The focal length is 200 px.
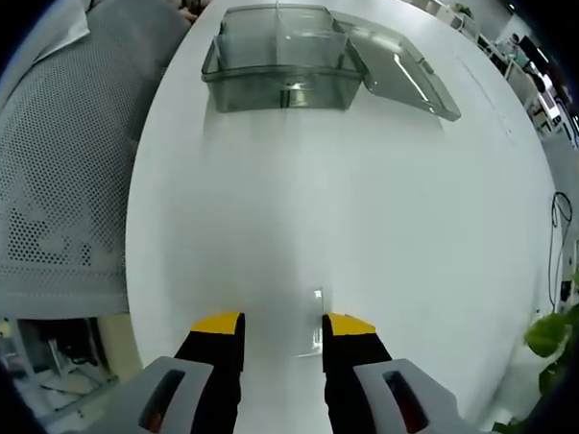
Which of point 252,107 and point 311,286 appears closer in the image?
point 311,286

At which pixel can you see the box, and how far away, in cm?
(280,61), 16.4 cm

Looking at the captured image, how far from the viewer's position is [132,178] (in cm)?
13.3

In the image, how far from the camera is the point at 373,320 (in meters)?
0.119

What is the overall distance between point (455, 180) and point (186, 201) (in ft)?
0.778

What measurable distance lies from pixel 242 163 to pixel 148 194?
0.261 feet

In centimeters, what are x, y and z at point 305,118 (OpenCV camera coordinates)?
(1.3, -7.9, 15.0)

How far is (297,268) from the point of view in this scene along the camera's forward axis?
12.5 cm

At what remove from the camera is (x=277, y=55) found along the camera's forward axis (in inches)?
6.59

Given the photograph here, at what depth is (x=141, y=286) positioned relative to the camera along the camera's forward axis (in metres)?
0.116

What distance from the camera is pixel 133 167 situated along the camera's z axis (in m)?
0.135

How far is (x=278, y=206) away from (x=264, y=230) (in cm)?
1.8

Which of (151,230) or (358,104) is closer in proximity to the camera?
(151,230)

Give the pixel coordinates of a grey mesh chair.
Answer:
(52, 181)

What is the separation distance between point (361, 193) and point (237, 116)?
0.114 m

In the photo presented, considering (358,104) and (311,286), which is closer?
(311,286)

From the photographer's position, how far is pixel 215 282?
0.120 metres

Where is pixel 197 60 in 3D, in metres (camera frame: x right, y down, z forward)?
(-0.106, -0.186, 0.167)

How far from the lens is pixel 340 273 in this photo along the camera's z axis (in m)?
0.125
